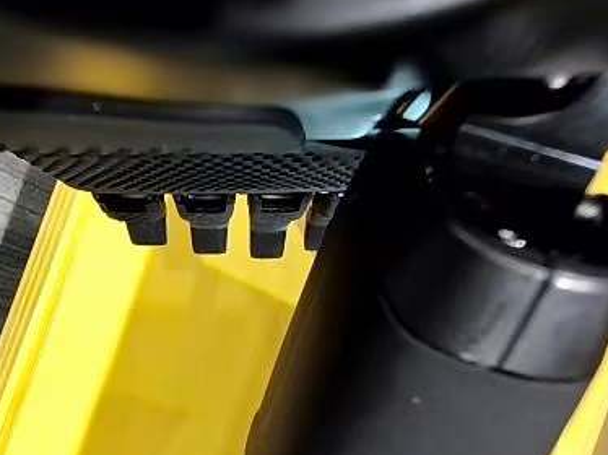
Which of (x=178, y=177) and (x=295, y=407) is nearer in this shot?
(x=295, y=407)

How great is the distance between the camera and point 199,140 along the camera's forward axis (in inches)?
2.60

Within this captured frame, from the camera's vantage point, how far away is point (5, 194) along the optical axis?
0.557 meters

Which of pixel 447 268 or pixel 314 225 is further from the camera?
pixel 314 225

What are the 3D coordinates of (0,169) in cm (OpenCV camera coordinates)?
(-35.5, -6.8, 55.1)

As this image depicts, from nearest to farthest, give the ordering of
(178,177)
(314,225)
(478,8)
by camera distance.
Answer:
(478,8) < (178,177) < (314,225)

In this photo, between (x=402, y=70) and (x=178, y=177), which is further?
(x=178, y=177)

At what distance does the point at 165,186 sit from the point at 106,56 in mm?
50

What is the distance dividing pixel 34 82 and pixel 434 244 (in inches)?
1.91

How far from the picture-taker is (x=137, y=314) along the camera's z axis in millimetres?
463

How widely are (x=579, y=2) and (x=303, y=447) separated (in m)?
0.058

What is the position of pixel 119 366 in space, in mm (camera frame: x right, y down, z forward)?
(-180, 136, 450)

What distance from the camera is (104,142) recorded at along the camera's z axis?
0.067m

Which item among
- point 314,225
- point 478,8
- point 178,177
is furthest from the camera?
point 314,225

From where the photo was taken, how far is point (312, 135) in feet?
0.218

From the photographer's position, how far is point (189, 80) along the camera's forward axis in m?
0.056

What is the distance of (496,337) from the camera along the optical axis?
0.185ft

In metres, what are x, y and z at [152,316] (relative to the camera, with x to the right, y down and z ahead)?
(-0.153, 0.090, 0.474)

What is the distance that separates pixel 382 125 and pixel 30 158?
0.183 feet

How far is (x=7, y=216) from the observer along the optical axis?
0.560 m

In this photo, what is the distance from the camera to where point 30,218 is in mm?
578
